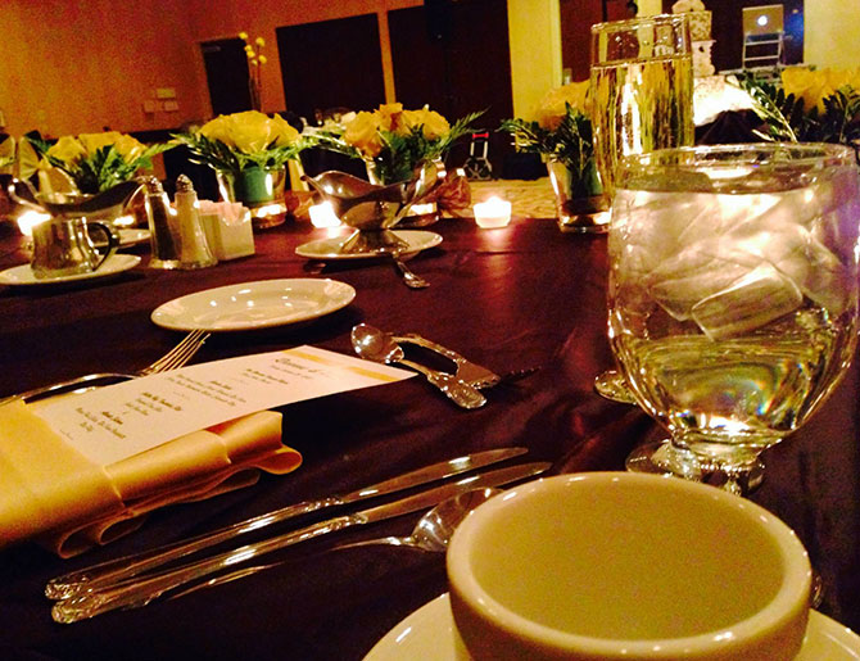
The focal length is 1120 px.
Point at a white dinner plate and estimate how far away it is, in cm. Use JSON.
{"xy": [254, 306], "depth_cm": 82.8}
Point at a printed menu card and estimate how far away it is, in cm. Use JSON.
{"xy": [202, 398], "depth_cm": 57.6}
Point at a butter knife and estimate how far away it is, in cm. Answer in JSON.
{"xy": [275, 543], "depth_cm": 48.5}
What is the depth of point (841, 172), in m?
0.484
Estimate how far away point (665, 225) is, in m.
0.498
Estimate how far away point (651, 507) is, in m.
0.391
